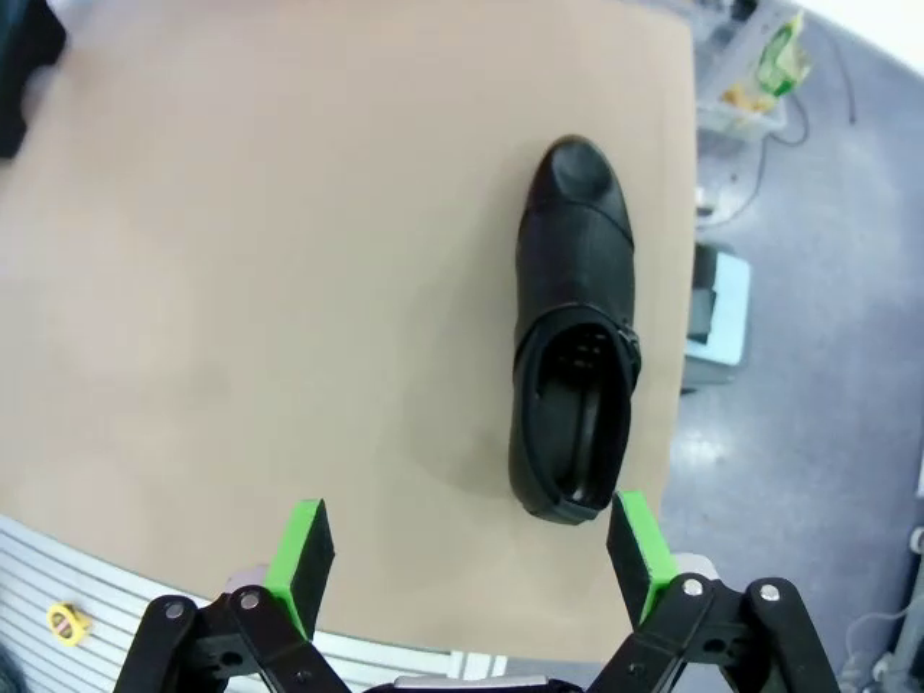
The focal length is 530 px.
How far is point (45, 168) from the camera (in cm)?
39.1
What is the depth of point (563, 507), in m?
0.282
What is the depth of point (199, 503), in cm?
37.3
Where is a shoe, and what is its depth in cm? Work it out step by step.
Pixel: (578, 368)
Endpoints: (516, 328), (635, 332)
Size in the image = sqrt((635 - 516)^2 + (332 - 328)^2) = 119 px
Real size: about 7.4 cm
Distance from the camera = focal length * real size / size in the image = 530 * 7.4 / 119 = 33.0 cm
